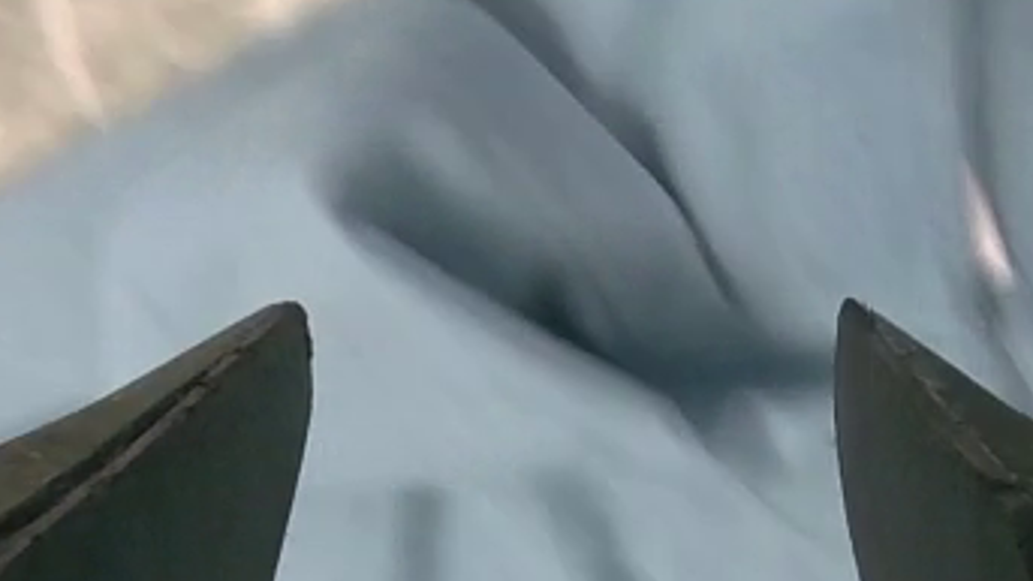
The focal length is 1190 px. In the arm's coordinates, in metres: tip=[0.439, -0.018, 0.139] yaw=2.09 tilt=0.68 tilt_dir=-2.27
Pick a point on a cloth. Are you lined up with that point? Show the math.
Cloth: pixel (573, 182)
Where the gripper would land if it went straight down: (743, 138)
Gap right in the image ≈ -0.040 m
Gap up in the image ≈ -0.013 m
Image right, in the arm's axes = (cos(yaw), sin(yaw)) = (cos(2.09), sin(2.09)) = (-0.496, 0.868)
Image up, in the arm's axes = (-sin(yaw), cos(yaw)) = (-0.868, -0.496)
Move = gap right × image right + gap up × image up = -0.040 × (-0.496, 0.868) + (-0.013) × (-0.868, -0.496) = (0.031, -0.028) m
New position = tip + move = (0.439, -0.018) + (0.031, -0.028) = (0.470, -0.046) m
Length of the move = √(0.031² + (-0.028)²) = 0.042 m
Lined up (within 0.02 m)? 0.042 ≥ 0.02, so no
